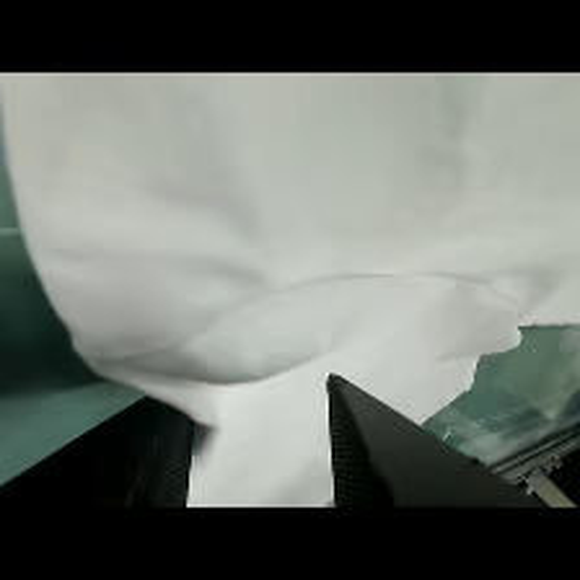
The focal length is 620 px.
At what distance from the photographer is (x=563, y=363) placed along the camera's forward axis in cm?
39.2

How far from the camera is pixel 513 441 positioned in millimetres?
438

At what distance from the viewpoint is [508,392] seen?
357mm

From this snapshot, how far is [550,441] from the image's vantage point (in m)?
0.510

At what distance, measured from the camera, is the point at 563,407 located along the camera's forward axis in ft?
1.530

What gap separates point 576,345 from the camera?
0.383 meters

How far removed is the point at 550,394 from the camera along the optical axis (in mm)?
419

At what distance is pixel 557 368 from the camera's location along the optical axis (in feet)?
1.281

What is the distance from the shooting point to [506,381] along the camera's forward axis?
1.124ft
